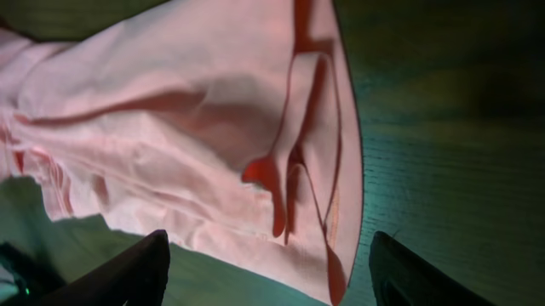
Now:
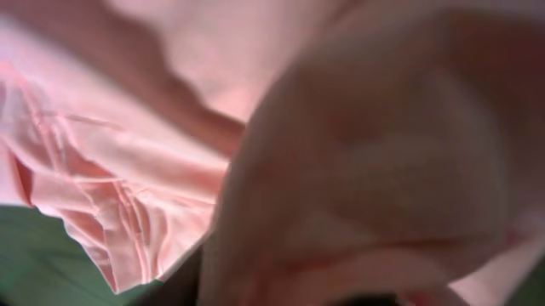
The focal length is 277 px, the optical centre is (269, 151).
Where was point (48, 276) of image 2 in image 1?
[73, 245]
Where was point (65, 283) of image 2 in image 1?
[81, 249]
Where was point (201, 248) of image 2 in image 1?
on the gripper
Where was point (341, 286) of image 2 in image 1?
on the gripper
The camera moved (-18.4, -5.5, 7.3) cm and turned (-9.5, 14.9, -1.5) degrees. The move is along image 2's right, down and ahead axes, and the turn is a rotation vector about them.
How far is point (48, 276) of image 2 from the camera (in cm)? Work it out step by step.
Same point in image 1: (73, 245)
Lens distortion: small
With the camera's turn undone = (73, 245) rotated by (9.5, -14.9, 1.5) degrees = (-51, 206)
Shift in x = -51 − 48 = -99 px
Pixels from centre = -51 − 269 = -320 px
Depth = (focal length × move right − pixels from centre × move ahead) / shift = (277 × (-18.4) − (-320) × 7.3) / (-99) = (-5096.8 − (-2336)) / (-99) = -2760.8 / (-99) = 27.9 cm
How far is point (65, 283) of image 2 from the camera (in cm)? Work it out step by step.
Same point in image 1: (81, 249)
Lens distortion: small
With the camera's turn undone = (81, 249) rotated by (9.5, -14.9, 1.5) degrees = (-39, 211)
Shift in x = -39 − 65 = -104 px
Pixels from centre = -39 − 269 = -308 px
Depth = (focal length × move right − pixels from centre × move ahead) / shift = (277 × (-18.4) − (-308) × 7.3) / (-104) = (-5096.8 − (-2248.4)) / (-104) = -2848.4 / (-104) = 27.4 cm
